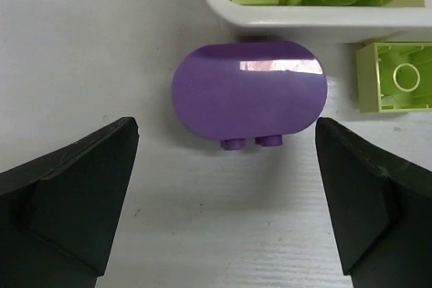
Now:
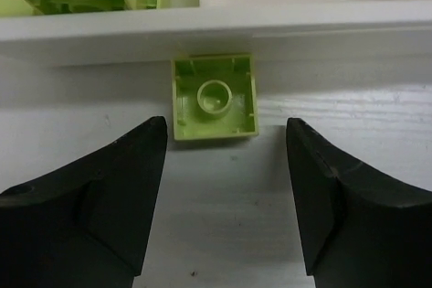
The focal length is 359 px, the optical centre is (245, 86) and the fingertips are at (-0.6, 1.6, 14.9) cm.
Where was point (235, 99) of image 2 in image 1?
[421, 80]
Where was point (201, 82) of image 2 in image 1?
[396, 64]
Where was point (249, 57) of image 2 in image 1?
out of view
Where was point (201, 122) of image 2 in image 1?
[395, 98]
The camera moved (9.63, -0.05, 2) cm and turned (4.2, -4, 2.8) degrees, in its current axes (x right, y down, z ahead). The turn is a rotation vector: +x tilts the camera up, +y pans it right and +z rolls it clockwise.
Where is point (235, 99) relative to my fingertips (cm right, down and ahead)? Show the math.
Match in image 1: (421, 80)
Lens distortion: small
With the camera's turn undone = (421, 80) rotated by (-4.2, 4, -2.8) degrees = (453, 97)
Disparity in x = 453 - 235 = 218 px
Pixels from centre = 453 - 245 = 208 px
Depth = (focal length × move right - pixels from centre × move ahead) / disparity = (359 × 9.63 - 208 × 2) / 218 = (3457.17 - 416) / 218 = 3041.17 / 218 = 14.0 cm
Right of the camera = (x - centre x) × depth / focal length = (235 - 245) × 14.0 / 359 = -0.4 cm
Down from the camera = (y - centre y) × depth / focal length = (99 - 86) × 14.0 / 359 = 0.5 cm
Offset = (right, down, depth) - fingertips = (-0.4, 0.5, 14.0) - (-0.6, 1.6, 14.9) = (0.2, -1.1, -0.9) cm
Between the fingers? maybe
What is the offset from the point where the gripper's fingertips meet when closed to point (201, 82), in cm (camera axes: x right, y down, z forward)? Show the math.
Match in image 1: (396, 64)
Lens distortion: small
With the camera's turn undone = (396, 64) rotated by (-4.2, 4, -2.8) degrees = (425, 82)
Disparity in x = 425 - 201 = 224 px
Pixels from centre = 425 - 245 = 180 px
Depth = (focal length × move right - pixels from centre × move ahead) / disparity = (359 × 9.63 - 180 × 2) / 224 = (3457.17 - 360) / 224 = 3097.17 / 224 = 13.8 cm
Right of the camera = (x - centre x) × depth / focal length = (201 - 245) × 13.8 / 359 = -1.7 cm
Down from the camera = (y - centre y) × depth / focal length = (82 - 86) × 13.8 / 359 = -0.2 cm
Offset = (right, down, depth) - fingertips = (-1.7, -0.2, 13.8) - (-0.6, 1.6, 14.9) = (-1.1, -1.8, -1.1) cm
Between the fingers? no
